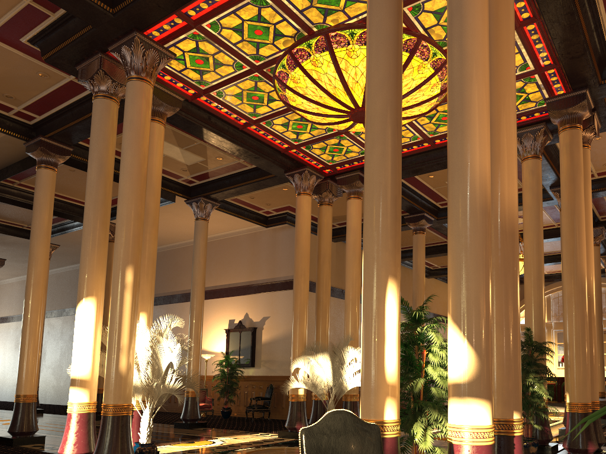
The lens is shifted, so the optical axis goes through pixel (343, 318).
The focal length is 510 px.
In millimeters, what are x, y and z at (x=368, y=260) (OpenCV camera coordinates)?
(220, -514, 4587)

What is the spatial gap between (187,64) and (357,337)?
6187mm

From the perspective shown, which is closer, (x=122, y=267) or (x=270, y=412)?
(x=122, y=267)

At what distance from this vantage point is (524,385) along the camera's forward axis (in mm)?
8079

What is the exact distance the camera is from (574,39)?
704 cm

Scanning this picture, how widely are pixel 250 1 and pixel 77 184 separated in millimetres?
8650

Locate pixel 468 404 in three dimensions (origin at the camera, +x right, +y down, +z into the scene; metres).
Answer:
(0.97, 0.66, 3.94)

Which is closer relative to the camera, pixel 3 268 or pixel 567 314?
pixel 567 314

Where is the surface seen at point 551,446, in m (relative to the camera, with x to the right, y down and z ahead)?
(3.58, 2.18, 8.79)

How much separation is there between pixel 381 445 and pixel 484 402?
1.22 meters

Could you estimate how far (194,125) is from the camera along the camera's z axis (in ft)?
31.2

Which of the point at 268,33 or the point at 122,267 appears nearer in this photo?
the point at 122,267

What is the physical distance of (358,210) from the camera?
461 inches

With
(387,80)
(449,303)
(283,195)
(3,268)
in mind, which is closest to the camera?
(449,303)

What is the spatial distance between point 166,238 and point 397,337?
640 inches

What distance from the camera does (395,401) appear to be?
4.44 meters

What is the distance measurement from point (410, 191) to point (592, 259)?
5.78 metres

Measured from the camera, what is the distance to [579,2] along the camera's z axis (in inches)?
255

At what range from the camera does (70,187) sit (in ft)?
44.4

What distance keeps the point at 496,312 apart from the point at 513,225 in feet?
2.76

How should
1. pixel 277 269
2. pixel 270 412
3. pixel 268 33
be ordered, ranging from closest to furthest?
pixel 268 33
pixel 270 412
pixel 277 269

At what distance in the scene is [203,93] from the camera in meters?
8.88

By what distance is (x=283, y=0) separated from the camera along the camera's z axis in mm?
6741
